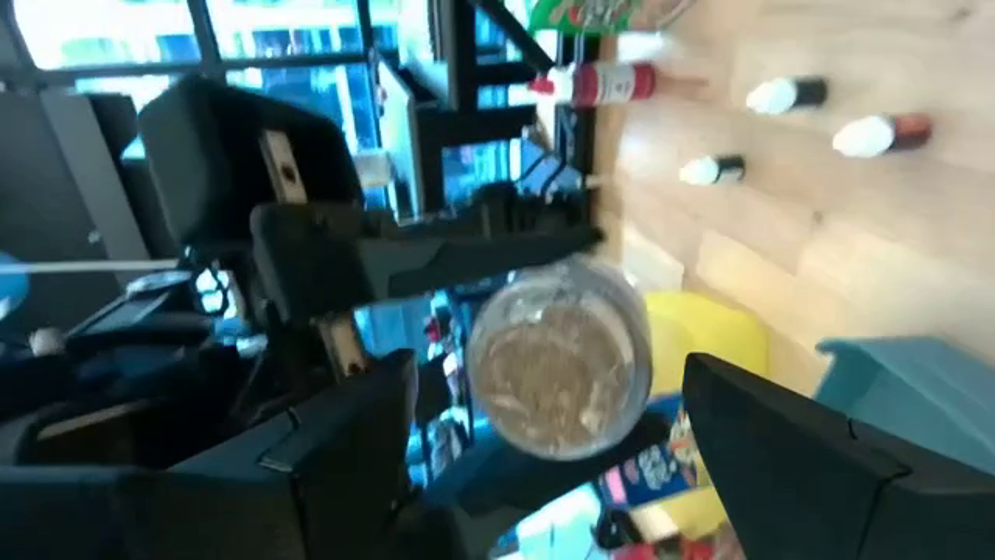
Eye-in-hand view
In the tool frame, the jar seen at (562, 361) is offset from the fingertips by 0.1 inches to the right, 0.3 inches up and 0.3 inches back.
